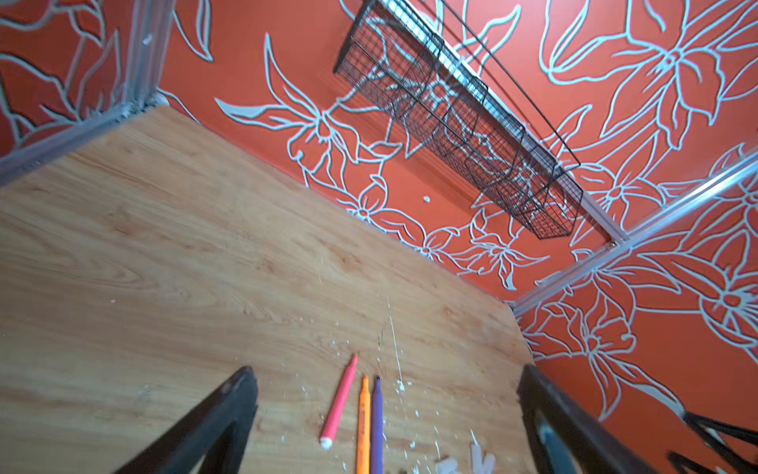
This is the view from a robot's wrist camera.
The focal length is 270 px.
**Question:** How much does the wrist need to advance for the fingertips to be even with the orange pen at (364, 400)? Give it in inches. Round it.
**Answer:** 7 in.

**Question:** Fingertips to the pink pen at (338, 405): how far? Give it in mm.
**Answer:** 318 mm.

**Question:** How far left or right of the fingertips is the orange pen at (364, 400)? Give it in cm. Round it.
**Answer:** Left 3 cm.

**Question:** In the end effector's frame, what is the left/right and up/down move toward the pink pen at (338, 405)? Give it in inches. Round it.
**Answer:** Left 2 in; down 11 in.

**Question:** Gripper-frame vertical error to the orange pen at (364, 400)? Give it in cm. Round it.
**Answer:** Down 29 cm.

